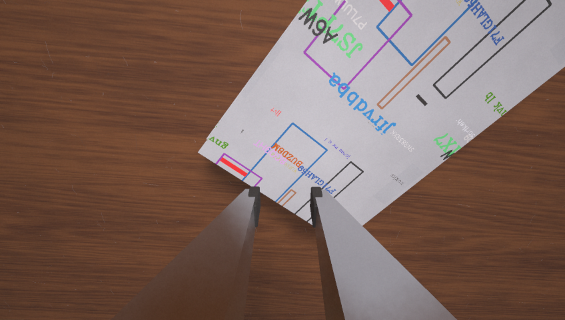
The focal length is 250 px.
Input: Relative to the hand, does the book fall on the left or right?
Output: Right
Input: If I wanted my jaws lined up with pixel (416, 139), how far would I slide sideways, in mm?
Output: 95 mm right
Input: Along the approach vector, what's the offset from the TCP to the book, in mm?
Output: Approximately 56 mm
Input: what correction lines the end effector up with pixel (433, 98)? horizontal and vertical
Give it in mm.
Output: 99 mm right; 41 mm up
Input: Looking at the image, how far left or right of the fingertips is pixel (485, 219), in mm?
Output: 205 mm right
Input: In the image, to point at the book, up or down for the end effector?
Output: Up
